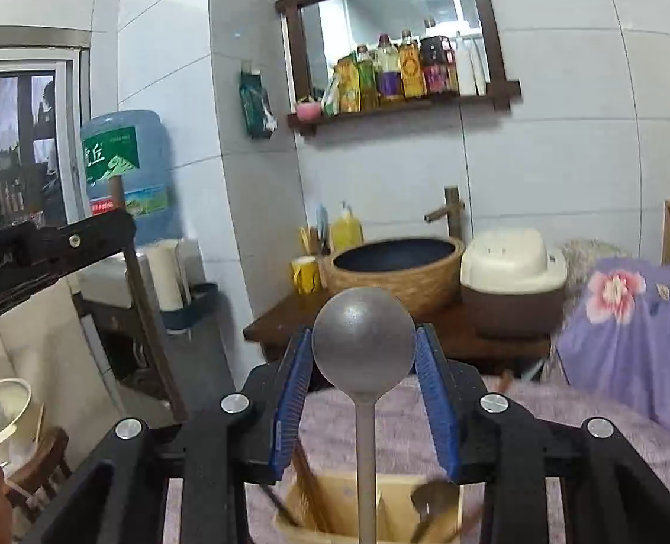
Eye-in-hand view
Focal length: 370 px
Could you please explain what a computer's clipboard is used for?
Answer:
A clipboard temporarily stores copied or cut content so that it can be pasted somewhere else.
How far does the spot at pixel (356,247) lie from the point of view of this shot? I need it in cm. No need to be exact.
Answer:
112
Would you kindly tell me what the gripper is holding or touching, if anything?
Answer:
The gripper appears to be holding a grey utensil with a rounded, spoon-like head.
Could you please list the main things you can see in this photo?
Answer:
I can see a gripper with a grey rounded utensil, a yellowish container of utensils, a patterned tablecloth, a round basin with a tap, a blue water bottle on a dispenser, and a mirror with a shelf of bottles.
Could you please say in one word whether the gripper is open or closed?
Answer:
Open
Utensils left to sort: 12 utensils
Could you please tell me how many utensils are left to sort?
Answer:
12 utensils
